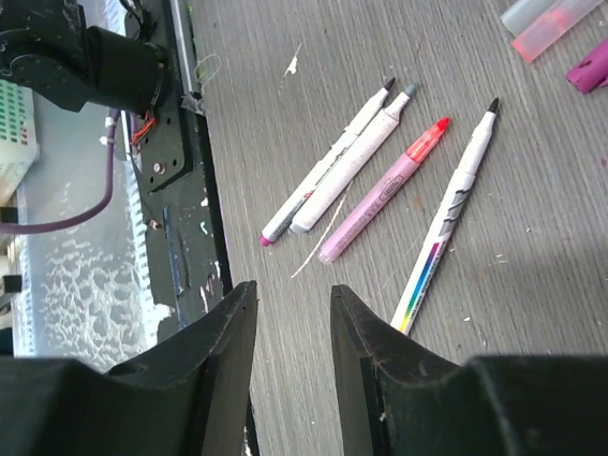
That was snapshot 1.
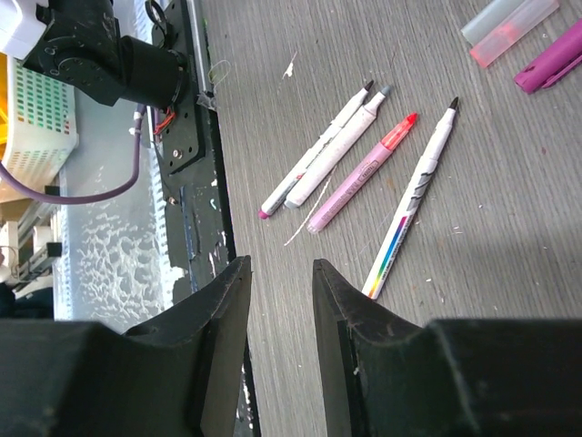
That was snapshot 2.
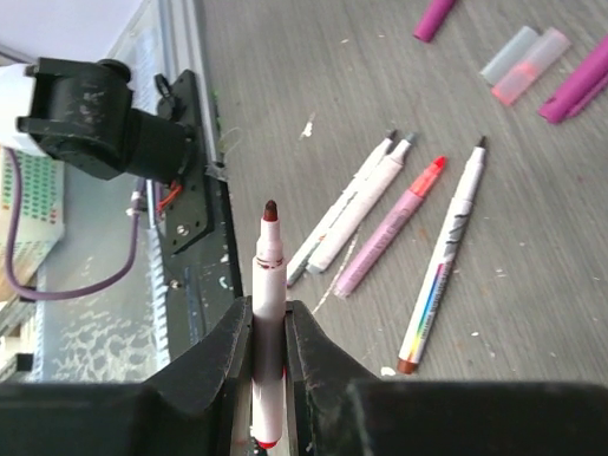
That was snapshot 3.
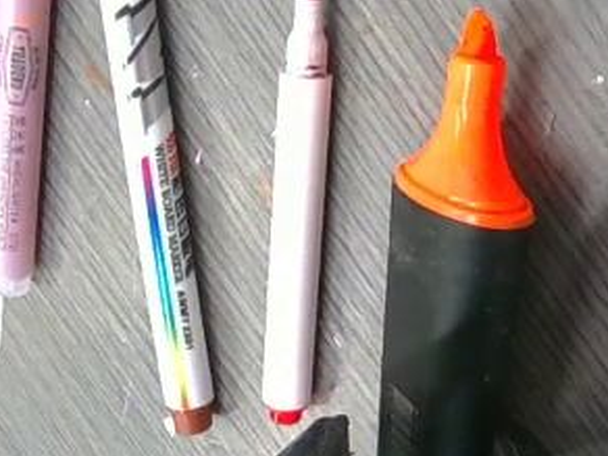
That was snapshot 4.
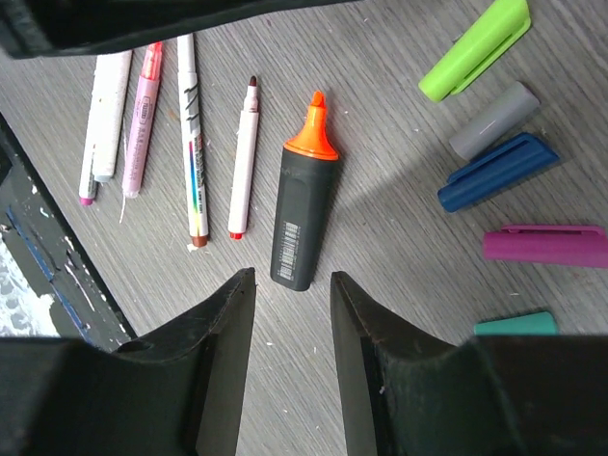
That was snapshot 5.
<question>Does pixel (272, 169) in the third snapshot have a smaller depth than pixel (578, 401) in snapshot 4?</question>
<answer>No.</answer>
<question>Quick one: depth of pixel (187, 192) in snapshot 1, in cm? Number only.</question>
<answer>36.7</answer>
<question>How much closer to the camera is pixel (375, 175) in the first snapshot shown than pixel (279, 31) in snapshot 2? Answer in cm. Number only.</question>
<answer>6.1</answer>
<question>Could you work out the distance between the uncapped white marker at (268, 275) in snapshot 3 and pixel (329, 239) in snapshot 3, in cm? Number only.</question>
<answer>19.3</answer>
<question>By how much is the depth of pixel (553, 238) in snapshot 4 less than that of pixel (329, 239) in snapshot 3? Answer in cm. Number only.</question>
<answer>18.2</answer>
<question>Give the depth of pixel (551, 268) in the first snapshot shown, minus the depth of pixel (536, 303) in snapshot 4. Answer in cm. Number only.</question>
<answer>4.9</answer>
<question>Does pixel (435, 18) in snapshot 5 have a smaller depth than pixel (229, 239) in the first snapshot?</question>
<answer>Yes.</answer>
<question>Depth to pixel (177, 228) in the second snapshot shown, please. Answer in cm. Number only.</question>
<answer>39.8</answer>
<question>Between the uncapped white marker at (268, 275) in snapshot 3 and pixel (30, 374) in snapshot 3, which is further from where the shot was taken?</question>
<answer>pixel (30, 374) in snapshot 3</answer>
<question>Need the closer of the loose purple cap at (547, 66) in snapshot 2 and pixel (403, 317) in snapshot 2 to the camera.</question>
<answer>loose purple cap at (547, 66) in snapshot 2</answer>
